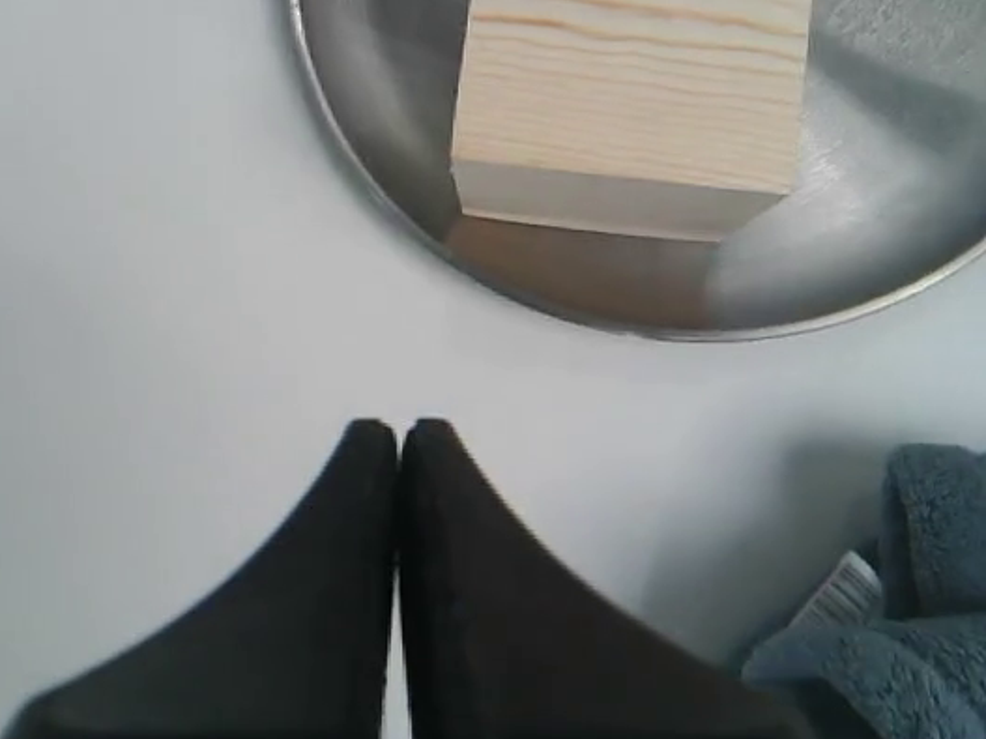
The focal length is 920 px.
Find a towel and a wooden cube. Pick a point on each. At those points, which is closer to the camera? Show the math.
Towel: pixel (904, 674), depth ≈ 19.6 cm
Wooden cube: pixel (635, 60), depth ≈ 22.1 cm
Depths: 19.6 < 22.1
Answer: towel
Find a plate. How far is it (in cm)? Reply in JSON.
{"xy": [884, 216], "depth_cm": 28.2}
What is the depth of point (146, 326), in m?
0.310
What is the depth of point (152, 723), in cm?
5.2
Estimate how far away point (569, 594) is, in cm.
7.6
